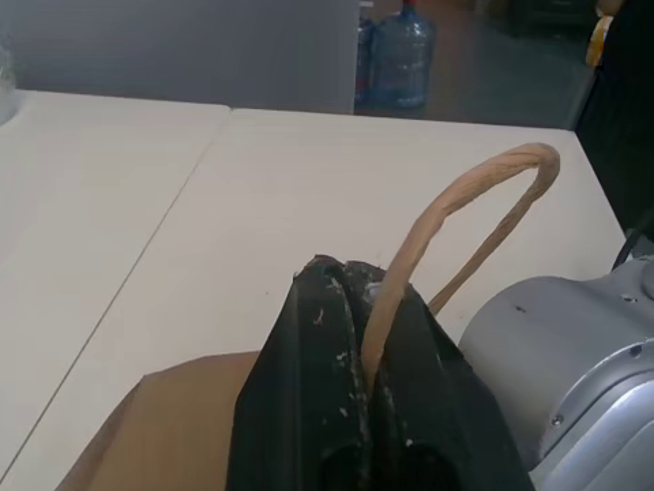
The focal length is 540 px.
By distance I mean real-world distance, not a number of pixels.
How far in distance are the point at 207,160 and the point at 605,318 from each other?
0.44m

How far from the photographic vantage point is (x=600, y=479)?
0.16 meters

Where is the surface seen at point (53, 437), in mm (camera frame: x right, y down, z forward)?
(-157, 110, 300)

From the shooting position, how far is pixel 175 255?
42.6 cm

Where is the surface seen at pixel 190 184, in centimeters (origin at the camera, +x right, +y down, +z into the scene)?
(-13.2, -5.8, 50.7)

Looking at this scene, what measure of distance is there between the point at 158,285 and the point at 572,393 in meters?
0.32

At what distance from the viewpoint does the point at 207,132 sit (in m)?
0.59

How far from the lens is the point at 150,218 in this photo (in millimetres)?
465

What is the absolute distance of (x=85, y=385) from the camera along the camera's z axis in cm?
32.8

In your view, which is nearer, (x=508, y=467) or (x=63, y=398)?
(x=508, y=467)

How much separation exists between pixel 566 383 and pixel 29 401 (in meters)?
0.30

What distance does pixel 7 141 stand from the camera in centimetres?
57.4

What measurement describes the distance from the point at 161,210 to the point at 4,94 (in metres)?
0.30

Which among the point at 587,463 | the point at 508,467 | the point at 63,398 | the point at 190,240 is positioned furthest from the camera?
the point at 190,240

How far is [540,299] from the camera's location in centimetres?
18.3

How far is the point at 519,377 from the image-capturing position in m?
0.16

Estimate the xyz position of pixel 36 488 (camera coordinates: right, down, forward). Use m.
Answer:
(-0.154, 0.129, 0.276)

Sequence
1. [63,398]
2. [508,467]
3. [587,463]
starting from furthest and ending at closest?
[63,398] → [587,463] → [508,467]

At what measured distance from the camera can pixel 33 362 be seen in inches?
13.39

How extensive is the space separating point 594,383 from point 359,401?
0.12 meters

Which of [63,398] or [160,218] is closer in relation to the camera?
[63,398]

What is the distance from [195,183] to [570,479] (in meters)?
0.42
